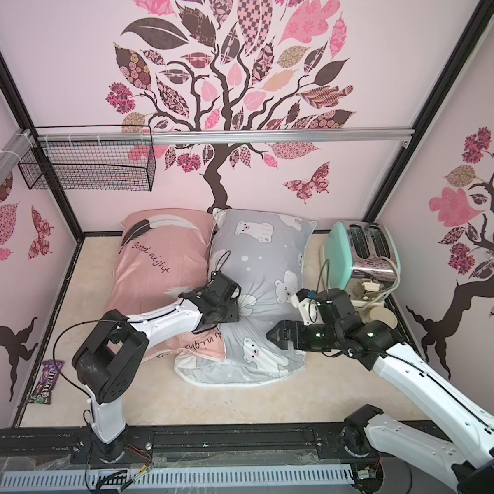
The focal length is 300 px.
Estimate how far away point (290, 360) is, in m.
0.830
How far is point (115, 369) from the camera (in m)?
0.474
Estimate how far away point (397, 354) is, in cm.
51.2
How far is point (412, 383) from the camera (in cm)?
48.0
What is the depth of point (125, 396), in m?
0.843
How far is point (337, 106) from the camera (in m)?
0.903
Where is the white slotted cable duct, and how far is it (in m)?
(146, 476), 0.713 m
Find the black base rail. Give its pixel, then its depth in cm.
(149, 446), 74.3 cm
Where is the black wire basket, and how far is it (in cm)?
(115, 166), 81.9 cm
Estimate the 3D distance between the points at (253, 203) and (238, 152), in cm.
24.4
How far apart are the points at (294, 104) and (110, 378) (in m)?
0.887
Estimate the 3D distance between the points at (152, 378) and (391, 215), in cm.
103.4
